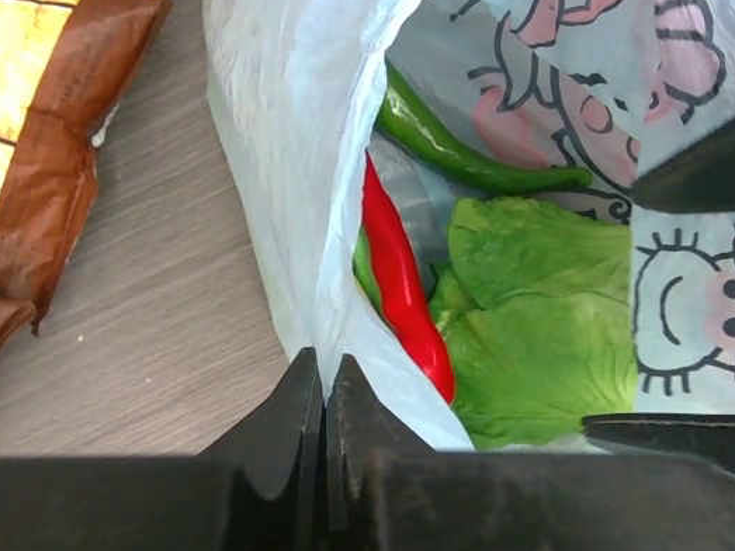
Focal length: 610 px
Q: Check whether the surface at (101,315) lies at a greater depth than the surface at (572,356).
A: yep
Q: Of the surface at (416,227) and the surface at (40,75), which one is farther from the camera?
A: the surface at (416,227)
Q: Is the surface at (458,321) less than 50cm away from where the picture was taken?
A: yep
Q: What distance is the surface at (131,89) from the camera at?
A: roughly 33.9cm
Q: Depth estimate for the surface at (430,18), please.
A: roughly 33.0cm
